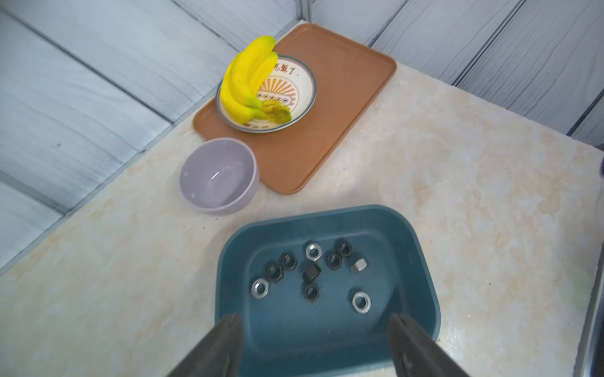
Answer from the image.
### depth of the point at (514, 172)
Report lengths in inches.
14.0

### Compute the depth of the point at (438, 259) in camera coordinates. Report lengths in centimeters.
30.5

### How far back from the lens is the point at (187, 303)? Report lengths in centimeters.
29.4

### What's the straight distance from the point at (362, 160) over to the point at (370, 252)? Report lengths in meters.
0.150

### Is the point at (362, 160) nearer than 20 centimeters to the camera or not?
No

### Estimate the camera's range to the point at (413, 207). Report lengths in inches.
13.2

